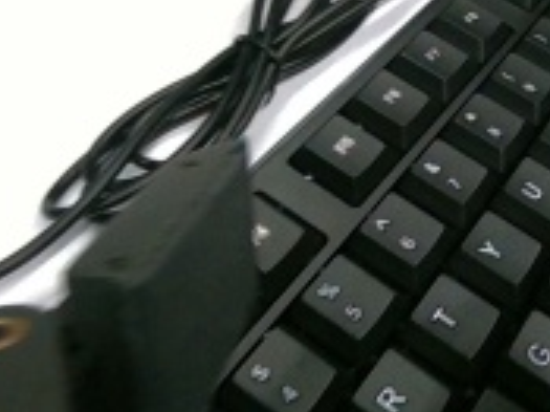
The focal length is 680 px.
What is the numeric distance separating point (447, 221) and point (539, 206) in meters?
0.02

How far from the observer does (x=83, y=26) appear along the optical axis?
207 millimetres

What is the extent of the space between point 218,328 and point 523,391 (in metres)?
0.07

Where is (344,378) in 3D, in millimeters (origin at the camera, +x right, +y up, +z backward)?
(13, -32, -128)

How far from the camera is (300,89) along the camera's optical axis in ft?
0.63

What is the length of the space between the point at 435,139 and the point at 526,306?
0.144 ft

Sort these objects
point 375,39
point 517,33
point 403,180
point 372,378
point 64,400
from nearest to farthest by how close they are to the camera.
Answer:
1. point 64,400
2. point 372,378
3. point 403,180
4. point 517,33
5. point 375,39

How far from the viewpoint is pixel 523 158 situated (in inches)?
5.98

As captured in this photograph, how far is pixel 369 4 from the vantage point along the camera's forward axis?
0.660 ft

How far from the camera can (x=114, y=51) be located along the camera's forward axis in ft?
0.66

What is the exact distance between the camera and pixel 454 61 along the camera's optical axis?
0.550 feet

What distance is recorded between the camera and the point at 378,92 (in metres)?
0.16

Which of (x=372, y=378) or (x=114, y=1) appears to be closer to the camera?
(x=372, y=378)

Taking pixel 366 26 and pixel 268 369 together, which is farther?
pixel 366 26

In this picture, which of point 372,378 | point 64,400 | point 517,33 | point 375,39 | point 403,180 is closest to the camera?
point 64,400

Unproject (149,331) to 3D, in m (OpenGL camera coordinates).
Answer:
(-0.011, -0.012, -0.071)

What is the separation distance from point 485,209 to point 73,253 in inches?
3.65

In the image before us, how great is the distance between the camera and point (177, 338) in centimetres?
7.8

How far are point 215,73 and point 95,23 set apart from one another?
0.152 feet

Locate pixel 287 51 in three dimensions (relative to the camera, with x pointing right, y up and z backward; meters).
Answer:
(0.004, 0.042, -0.186)

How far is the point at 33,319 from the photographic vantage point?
74mm

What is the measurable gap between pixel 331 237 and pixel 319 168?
0.02 meters

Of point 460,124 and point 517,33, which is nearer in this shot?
point 460,124
